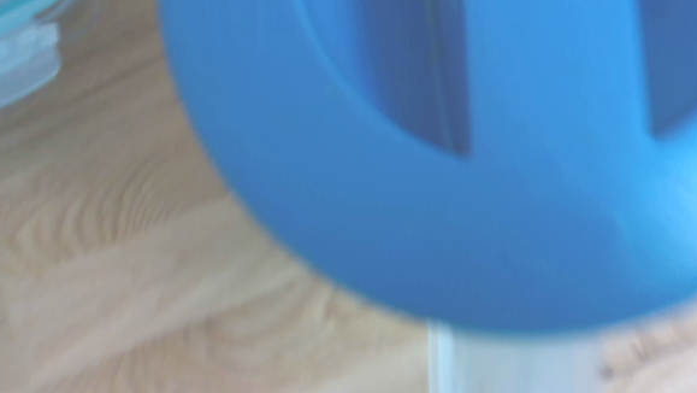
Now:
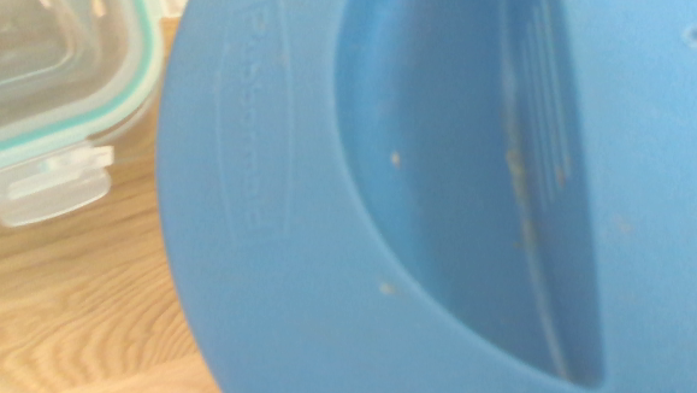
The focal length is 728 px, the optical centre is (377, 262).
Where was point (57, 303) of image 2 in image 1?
[28, 187]
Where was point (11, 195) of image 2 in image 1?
out of view
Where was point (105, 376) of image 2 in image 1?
[85, 251]
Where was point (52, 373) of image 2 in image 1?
[35, 253]
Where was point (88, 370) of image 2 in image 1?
[69, 247]
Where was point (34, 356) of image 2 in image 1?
[17, 240]
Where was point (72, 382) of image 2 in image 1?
[56, 260]
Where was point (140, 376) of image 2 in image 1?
[119, 248]
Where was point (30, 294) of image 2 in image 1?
[1, 181]
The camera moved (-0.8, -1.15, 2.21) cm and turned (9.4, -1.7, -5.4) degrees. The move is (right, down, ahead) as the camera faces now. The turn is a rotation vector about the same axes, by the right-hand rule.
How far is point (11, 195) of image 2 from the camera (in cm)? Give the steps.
Match in image 1: out of view, so can't triangulate
Depth by eye: about 29.6 cm
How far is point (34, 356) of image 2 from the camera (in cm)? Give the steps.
Match in image 1: (17, 240)
Lens distortion: small
Corrected for the turn = (17, 240) rotated by (-9.4, 1.7, 5.4) degrees = (40, 327)
Parallax in y = 327 - 356 = -29 px
Pixels from centre = 327 - 262 = 65 px
Depth = (focal length * move down - pixels from centre * move ahead) / parallax = (728 * (-1.15) - 65 * 2.21) / (-29) = (-837.2 - 143.65) / (-29) = -980.85 / (-29) = 33.8 cm
